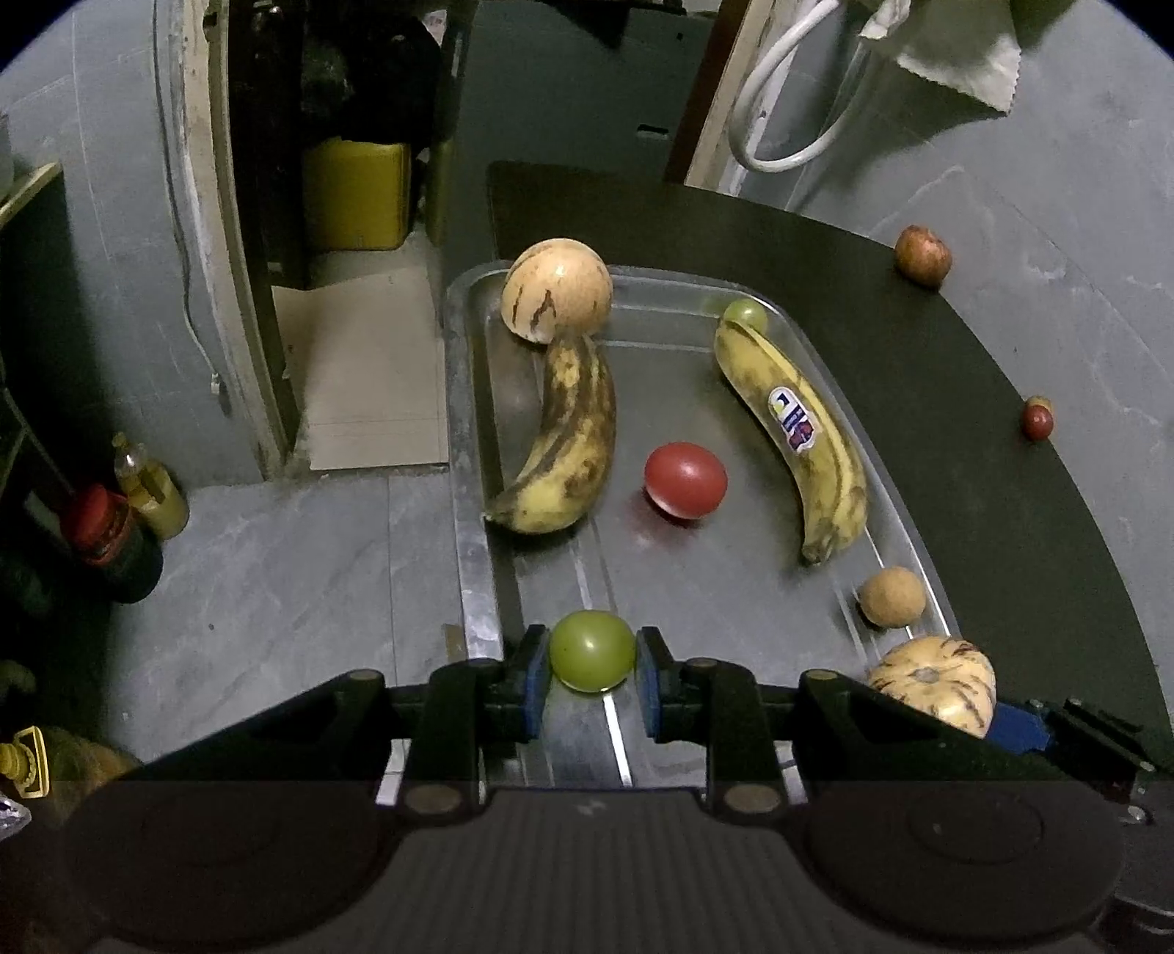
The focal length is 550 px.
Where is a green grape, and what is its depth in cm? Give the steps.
Pixel: (591, 650)
Edges: (592, 610), (592, 694)
Size in the image = 694 - 610 = 84 px
Actual size ~ 2.5 cm
Distance from the camera = focal length * actual size / size in the image = 550 * 2.5 / 84 = 16.4 cm
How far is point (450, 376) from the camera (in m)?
0.216
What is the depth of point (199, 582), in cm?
84.8
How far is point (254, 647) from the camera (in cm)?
81.7
